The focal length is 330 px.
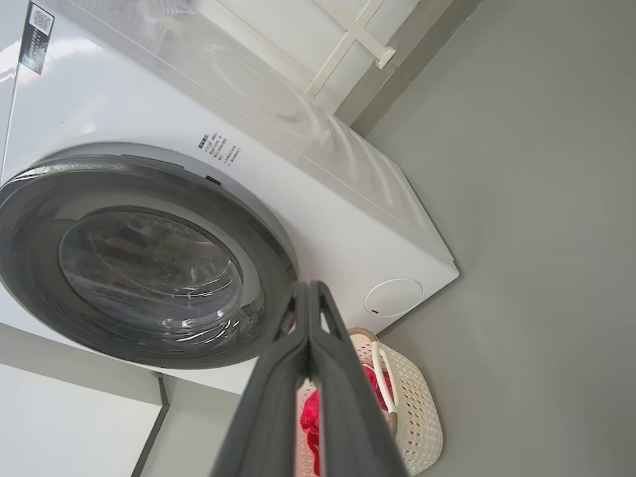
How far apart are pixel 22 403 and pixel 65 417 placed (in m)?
0.212

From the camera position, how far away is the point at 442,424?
1.580ft

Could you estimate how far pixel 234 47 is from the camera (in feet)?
2.028

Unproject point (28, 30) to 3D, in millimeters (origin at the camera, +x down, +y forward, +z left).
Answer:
(-210, 295, 290)

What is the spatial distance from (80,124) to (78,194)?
8.2cm

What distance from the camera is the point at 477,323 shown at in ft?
1.670

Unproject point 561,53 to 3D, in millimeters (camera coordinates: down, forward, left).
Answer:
(-335, 601, -440)

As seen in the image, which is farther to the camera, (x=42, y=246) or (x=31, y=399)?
(x=31, y=399)

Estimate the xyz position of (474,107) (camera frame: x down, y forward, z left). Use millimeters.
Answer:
(-290, 741, -344)

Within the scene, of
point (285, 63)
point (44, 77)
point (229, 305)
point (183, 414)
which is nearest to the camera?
point (44, 77)

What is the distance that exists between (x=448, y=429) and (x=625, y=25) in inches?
26.64

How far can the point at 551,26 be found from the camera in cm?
65.1

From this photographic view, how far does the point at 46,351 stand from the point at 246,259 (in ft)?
6.332

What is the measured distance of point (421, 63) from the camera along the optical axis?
3.288 ft

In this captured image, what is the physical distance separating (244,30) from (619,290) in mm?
1144

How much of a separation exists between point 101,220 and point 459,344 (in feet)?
1.889

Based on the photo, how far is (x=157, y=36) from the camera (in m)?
0.415

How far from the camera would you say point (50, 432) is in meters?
1.523

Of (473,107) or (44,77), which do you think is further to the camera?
(473,107)

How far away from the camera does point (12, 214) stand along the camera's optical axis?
370 mm

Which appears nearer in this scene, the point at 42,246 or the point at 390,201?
the point at 42,246

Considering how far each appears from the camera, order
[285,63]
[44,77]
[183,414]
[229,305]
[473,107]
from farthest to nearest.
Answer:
[183,414] > [285,63] > [473,107] > [229,305] > [44,77]

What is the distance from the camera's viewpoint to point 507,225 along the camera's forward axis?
0.542 meters
